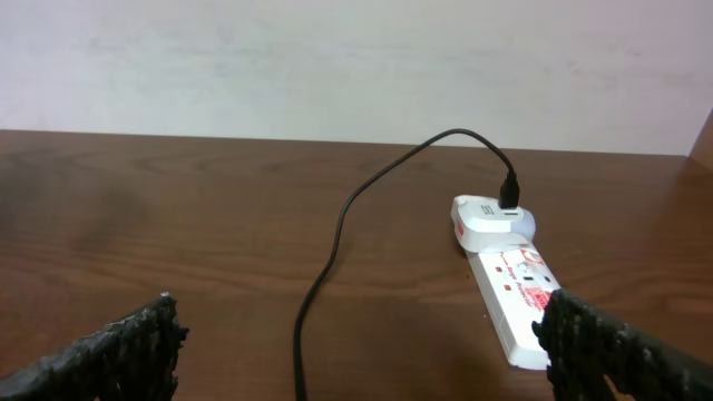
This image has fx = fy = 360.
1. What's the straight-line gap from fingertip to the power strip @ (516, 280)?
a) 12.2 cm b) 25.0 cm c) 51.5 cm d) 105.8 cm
b) 25.0 cm
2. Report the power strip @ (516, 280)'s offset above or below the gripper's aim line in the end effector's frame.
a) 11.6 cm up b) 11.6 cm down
b) 11.6 cm down
